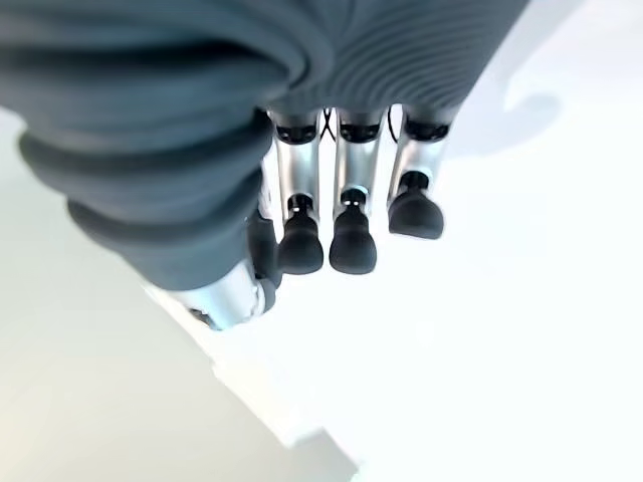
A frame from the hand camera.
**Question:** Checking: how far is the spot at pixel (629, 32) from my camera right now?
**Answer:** around 12 centimetres

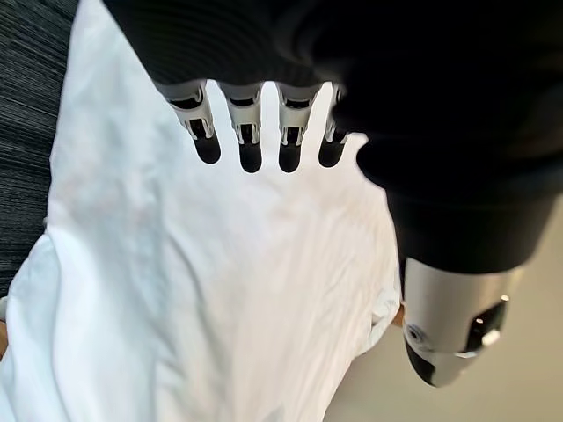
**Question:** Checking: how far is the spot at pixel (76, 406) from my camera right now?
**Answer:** around 21 centimetres

